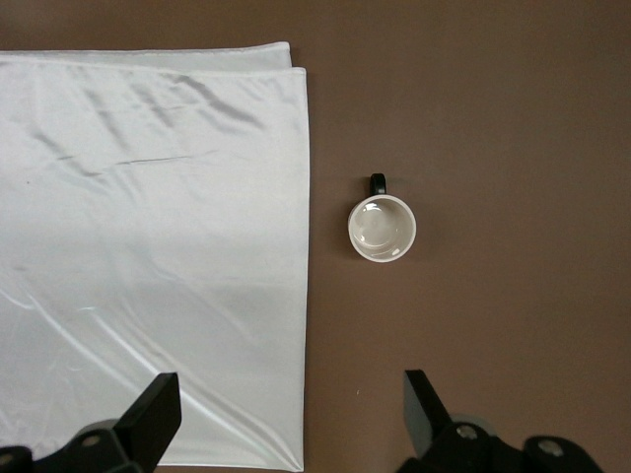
Input: Quick one: depth of the spot at column 258, row 362?
Output: It's 25.5 in away.
Input: In this picture, how far from the camera is the spot at column 387, row 352?
Output: It's 25.3 in away.
Input: Point to a mug. It may not be in the frame, in which case answer "null".
Output: column 383, row 229
